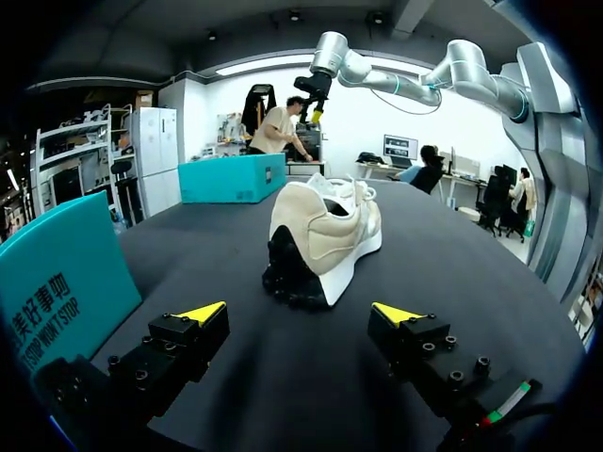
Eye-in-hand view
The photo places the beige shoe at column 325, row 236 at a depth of 18 centimeters.
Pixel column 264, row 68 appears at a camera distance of 262 centimeters.
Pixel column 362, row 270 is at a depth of 25 centimeters.
